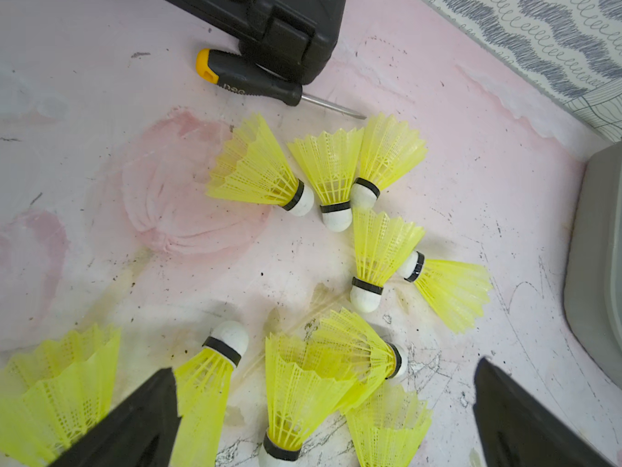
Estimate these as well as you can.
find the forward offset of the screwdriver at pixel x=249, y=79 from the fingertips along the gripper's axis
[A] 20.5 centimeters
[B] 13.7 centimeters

A

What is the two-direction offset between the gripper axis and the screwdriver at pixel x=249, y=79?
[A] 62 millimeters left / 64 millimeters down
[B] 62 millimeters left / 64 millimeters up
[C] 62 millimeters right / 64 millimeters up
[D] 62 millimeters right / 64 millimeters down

B

